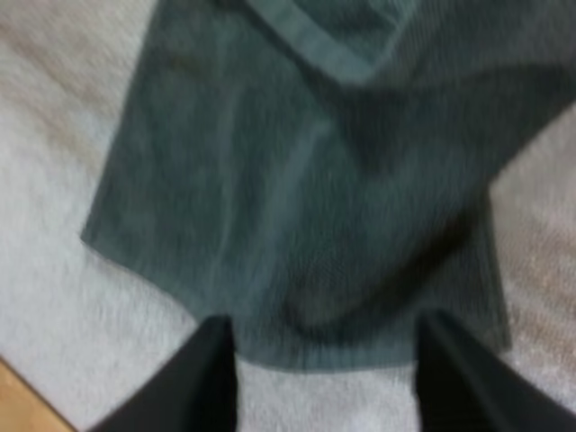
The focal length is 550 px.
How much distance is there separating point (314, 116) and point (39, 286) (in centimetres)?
22.2

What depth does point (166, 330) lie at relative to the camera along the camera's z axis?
34.0 centimetres

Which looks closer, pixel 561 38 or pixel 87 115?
pixel 561 38

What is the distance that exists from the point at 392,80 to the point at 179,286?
174 millimetres

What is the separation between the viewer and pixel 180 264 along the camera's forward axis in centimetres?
33.7

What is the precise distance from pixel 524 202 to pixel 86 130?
274 mm

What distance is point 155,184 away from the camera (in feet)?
1.134

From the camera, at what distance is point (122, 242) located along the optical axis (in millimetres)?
353

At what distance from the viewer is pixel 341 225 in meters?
0.302

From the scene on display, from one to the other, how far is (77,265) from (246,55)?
177 millimetres

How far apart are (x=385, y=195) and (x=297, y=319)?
0.279ft

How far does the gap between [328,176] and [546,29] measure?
13.0 centimetres

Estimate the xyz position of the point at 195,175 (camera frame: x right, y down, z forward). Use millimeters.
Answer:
(-60, -30, 336)

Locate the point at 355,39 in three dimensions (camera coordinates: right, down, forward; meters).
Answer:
(0.034, -0.103, 0.305)

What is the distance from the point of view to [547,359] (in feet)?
0.870

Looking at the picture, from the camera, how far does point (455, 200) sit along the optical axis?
0.927 feet

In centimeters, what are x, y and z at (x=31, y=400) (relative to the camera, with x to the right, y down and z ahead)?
(-17.3, 11.6, 36.3)

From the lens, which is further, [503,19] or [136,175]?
[136,175]

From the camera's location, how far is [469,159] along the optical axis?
0.281 meters

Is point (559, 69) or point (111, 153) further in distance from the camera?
point (111, 153)

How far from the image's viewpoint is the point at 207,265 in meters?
0.331
